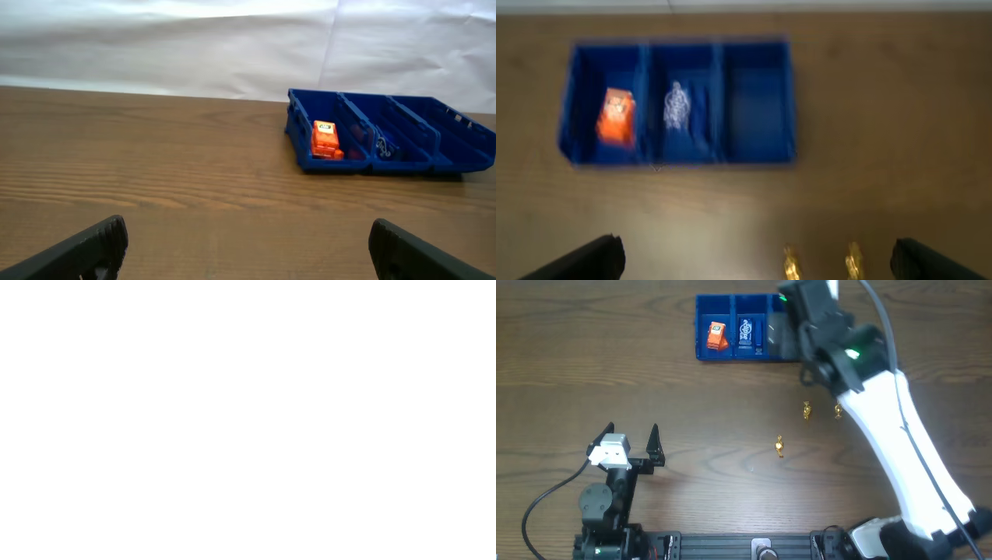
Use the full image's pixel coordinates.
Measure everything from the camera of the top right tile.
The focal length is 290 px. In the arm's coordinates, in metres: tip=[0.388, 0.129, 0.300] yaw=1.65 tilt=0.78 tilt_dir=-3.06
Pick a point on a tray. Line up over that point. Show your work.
Tray: pixel (758, 155)
Spot straight below the gripper: (761, 234)
Gap right in the image: about -0.008 m
Gap up in the image: about 0.112 m
Image right, in the arm's axes = (cos(yaw), sin(yaw)) = (cos(1.65), sin(1.65)) = (-0.079, 0.997)
Image up, in the arm's axes = (-sin(yaw), cos(yaw)) = (-0.997, -0.079)
Move = gap right * image right + gap up * image up = -0.008 * (-0.079, 0.997) + 0.112 * (-0.997, -0.079) = (-0.111, -0.017) m
Target = tip + move = (0.388, 0.129) + (-0.111, -0.017) = (0.277, 0.112) m
Distance to move = sqrt((-0.111)^2 + (-0.017)^2) = 0.112 m
Lined up already (within 0.02 m)? 0.112 >= 0.02, so no
